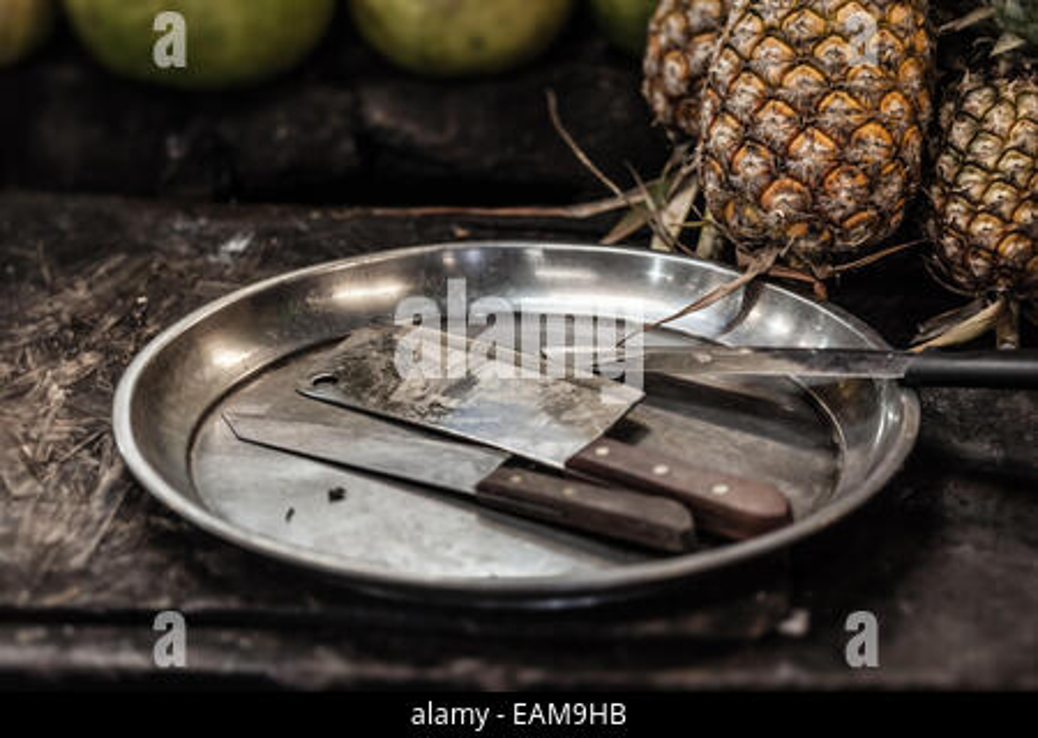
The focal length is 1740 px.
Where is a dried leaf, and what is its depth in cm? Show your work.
Position in the image: (967, 328)
Edges: (912, 349), (1004, 310)
Apparent size = sqrt((1004 - 912)**2 + (349 - 310)**2) = 100 px
Physical size ~ 5.7 cm
Depth = focal length * physical size / apparent size = 1740 * 5.7 / 100 = 99.2 cm
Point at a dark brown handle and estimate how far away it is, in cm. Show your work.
Position in the image: (690, 487)
Edges: (582, 450), (787, 522)
Apparent size = sqrt((787 - 582)**2 + (522 - 450)**2) = 217 px
Physical size ~ 10.0 cm
Depth = focal length * physical size / apparent size = 1740 * 10.0 / 217 = 80.2 cm
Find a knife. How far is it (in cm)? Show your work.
Position in the image: (529, 418)
Edges: (340, 349), (787, 510)
Apparent size = sqrt((787 - 340)**2 + (510 - 349)**2) = 475 px
Physical size ~ 24.5 cm
Depth = focal length * physical size / apparent size = 1740 * 24.5 / 475 = 89.7 cm
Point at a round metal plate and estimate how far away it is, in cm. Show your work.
Position in the image: (448, 526)
Edges: (116, 430), (912, 416)
Apparent size = sqrt((912 - 116)**2 + (430 - 416)**2) = 796 px
Physical size ~ 41.1 cm
Depth = focal length * physical size / apparent size = 1740 * 41.1 / 796 = 89.8 cm
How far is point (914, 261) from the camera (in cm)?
109.5
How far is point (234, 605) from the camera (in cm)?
79.4
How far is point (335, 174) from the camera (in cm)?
131.8
